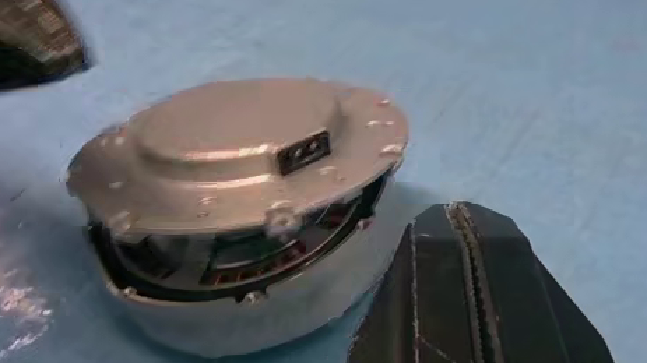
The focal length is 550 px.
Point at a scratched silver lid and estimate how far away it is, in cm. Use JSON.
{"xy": [235, 155], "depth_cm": 14.0}
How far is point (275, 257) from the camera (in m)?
0.14
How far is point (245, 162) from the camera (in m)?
0.14
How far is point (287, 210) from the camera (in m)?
0.13
